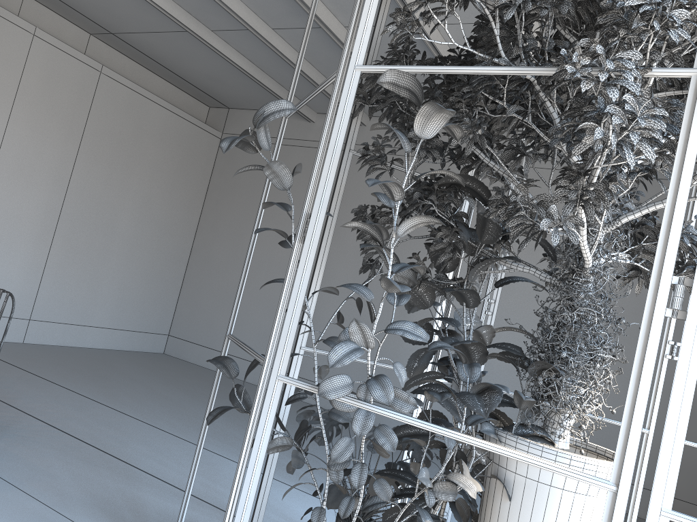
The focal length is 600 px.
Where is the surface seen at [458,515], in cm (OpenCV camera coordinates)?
(45, 105, 249)

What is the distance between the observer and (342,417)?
2344 millimetres

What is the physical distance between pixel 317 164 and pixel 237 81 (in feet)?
24.0

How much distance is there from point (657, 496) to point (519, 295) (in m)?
6.21

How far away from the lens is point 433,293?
287 centimetres

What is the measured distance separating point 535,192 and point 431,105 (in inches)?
250

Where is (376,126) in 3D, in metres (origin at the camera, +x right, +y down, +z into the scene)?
(0.09, -0.42, 1.90)

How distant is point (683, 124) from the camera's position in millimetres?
1611

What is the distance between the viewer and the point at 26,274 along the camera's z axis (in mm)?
7772

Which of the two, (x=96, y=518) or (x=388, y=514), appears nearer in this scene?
(x=388, y=514)

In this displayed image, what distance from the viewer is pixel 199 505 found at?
381 centimetres

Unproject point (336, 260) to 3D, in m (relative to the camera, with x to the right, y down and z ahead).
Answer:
(-0.17, 0.00, 8.86)

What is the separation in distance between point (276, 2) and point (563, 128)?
4.66 metres

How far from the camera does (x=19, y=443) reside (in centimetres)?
413

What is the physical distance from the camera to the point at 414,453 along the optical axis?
9.35 ft

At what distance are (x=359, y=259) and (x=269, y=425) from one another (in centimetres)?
668

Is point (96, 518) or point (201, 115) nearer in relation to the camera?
point (96, 518)

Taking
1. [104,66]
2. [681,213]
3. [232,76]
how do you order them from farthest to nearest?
[232,76]
[104,66]
[681,213]

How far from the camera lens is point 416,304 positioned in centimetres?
293

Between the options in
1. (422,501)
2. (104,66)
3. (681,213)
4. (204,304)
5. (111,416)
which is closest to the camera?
(681,213)

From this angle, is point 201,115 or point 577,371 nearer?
point 577,371

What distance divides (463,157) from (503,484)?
1.53 metres

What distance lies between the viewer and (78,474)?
382cm
